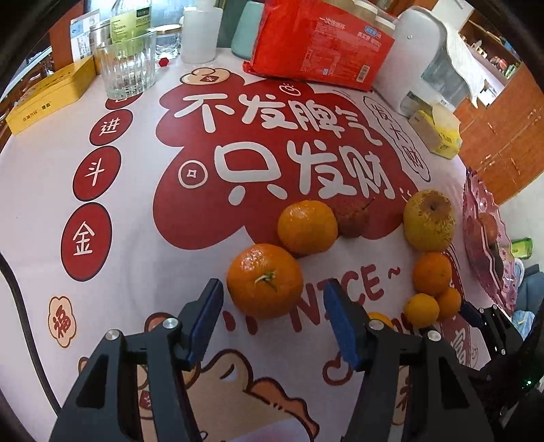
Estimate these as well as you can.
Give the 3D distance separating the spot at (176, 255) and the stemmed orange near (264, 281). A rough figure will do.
3in
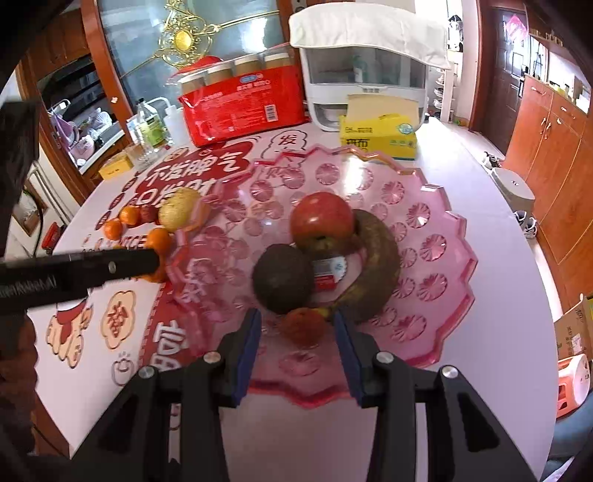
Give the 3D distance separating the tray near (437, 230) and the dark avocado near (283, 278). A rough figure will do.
6in
